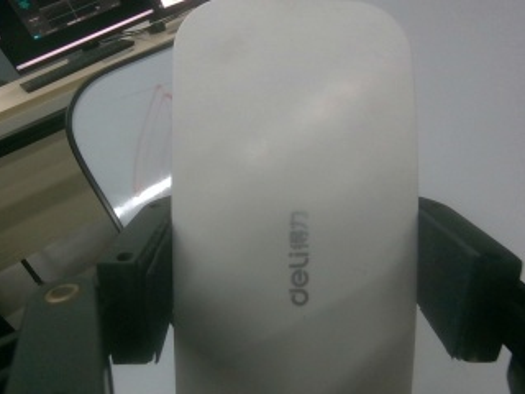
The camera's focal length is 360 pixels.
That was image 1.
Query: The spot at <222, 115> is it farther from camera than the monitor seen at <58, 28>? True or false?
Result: False.
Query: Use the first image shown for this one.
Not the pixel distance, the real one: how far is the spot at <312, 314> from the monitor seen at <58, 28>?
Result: Approximately 182.2 cm.
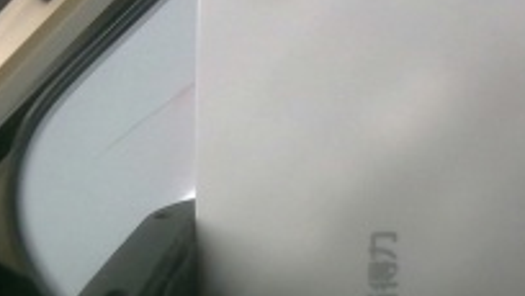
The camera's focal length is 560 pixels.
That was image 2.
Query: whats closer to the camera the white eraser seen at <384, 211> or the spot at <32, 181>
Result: The white eraser seen at <384, 211>.
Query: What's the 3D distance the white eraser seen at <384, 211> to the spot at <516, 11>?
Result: Approximately 3.9 cm.
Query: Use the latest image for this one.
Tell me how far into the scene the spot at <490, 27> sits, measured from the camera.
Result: Approximately 9.0 cm.
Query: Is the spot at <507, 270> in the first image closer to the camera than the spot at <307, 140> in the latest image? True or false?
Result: True.
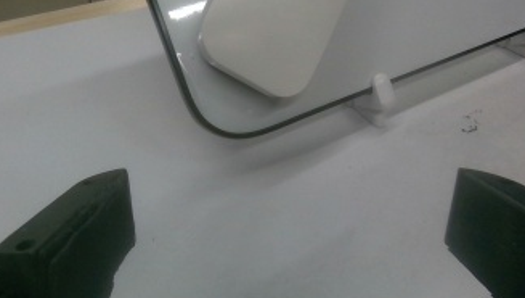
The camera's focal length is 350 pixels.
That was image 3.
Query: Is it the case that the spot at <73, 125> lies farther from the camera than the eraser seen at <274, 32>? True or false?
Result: True.
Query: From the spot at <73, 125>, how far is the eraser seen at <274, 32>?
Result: Approximately 16.2 cm.
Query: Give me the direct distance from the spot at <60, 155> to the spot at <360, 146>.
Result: Approximately 19.7 cm.
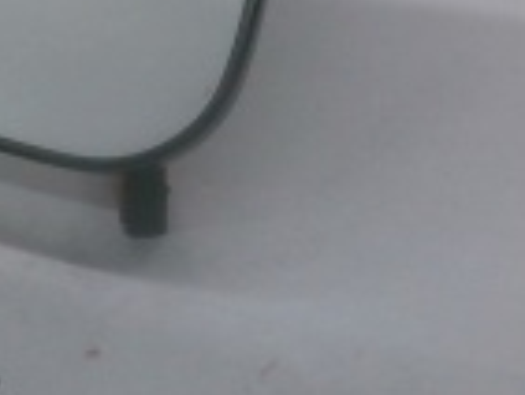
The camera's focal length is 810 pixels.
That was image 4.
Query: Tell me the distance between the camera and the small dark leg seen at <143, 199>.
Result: Approximately 19.2 cm.
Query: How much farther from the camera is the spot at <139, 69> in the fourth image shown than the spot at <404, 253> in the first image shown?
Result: 8.6 cm.
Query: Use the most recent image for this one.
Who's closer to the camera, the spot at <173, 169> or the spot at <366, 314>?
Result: The spot at <366, 314>.
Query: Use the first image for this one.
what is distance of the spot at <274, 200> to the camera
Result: Approximately 8.5 cm.
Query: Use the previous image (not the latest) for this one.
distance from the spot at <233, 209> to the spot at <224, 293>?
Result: Approximately 4.8 cm.
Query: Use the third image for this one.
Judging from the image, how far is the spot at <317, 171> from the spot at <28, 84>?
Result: Approximately 24.2 cm.
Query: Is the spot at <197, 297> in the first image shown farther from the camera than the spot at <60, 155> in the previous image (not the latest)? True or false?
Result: False.
